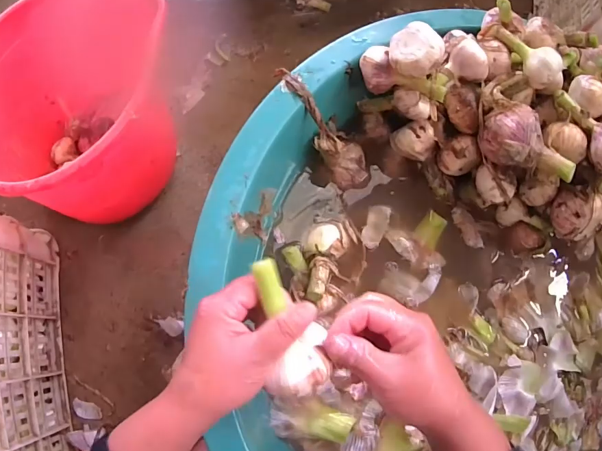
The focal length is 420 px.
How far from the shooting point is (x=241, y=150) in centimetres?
40.3

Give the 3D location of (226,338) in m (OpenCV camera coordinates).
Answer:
(-0.048, 0.074, 0.265)

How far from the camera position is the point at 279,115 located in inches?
16.35

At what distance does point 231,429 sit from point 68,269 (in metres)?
0.379

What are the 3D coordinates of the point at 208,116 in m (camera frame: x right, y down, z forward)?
(-0.146, -0.169, 0.634)

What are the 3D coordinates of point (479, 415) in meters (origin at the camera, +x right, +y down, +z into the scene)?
(0.122, 0.133, 0.250)

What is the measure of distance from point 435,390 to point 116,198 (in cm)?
39.8

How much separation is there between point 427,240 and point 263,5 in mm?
523

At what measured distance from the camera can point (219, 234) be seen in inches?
15.00

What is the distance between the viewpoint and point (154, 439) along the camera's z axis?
0.238m

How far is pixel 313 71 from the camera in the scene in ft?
1.410

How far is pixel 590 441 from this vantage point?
0.447 metres

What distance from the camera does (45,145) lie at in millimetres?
554

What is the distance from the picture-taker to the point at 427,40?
37.7 centimetres

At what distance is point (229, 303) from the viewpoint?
27.6cm
